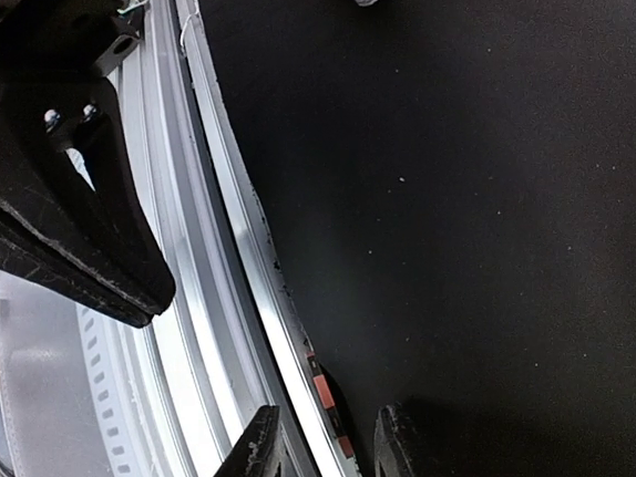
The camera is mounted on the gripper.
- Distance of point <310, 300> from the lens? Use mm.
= 114
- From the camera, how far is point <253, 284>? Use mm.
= 139
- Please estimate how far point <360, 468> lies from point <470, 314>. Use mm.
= 56
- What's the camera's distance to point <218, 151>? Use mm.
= 160
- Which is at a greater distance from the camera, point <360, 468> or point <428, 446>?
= point <360, 468>
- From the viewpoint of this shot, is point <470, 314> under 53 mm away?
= no
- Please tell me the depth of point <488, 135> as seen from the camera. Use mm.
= 90
